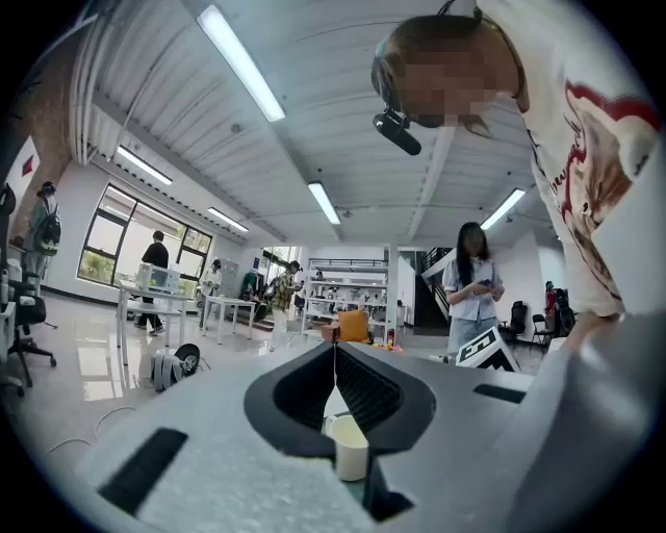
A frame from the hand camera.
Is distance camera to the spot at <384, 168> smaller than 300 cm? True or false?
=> true
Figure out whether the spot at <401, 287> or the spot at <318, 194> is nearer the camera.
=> That's the spot at <318, 194>.
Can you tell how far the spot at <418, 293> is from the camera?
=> Estimated at 552 cm.
